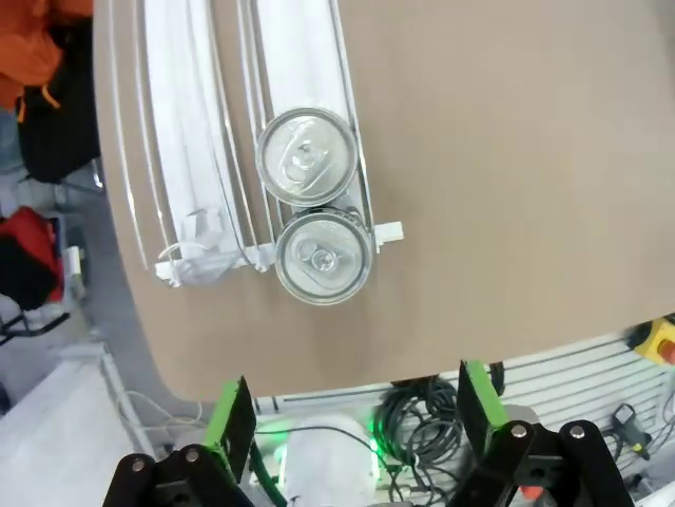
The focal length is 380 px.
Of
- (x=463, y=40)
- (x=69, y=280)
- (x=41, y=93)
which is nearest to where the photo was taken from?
(x=463, y=40)

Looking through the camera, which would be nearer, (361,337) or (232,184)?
(232,184)

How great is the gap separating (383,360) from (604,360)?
0.469 meters

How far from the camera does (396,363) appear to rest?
401 mm

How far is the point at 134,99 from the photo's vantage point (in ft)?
1.029

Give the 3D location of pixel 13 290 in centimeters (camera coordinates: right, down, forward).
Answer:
(-125.0, 6.7, 105.0)

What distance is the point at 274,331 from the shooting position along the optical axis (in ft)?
1.271

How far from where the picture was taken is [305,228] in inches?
8.22

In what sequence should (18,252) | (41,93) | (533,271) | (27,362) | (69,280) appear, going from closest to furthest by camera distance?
(533,271) < (41,93) < (18,252) < (69,280) < (27,362)

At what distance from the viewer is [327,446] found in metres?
0.526

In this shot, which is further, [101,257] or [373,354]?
[101,257]

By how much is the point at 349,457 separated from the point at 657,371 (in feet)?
2.135

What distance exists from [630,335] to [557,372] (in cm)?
16.9

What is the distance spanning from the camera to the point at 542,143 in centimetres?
33.5

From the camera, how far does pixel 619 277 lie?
0.378 meters

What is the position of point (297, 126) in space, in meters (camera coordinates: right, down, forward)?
(-0.025, -0.079, 0.193)

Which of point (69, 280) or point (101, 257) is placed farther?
point (101, 257)

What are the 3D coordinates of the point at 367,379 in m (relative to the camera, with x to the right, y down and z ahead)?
(0.025, 0.116, 0.406)

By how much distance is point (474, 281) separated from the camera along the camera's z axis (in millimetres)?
375

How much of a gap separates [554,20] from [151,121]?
1.399ft

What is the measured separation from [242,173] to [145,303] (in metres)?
0.179

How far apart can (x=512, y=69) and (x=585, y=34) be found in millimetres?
116

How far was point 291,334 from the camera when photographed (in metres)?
0.389
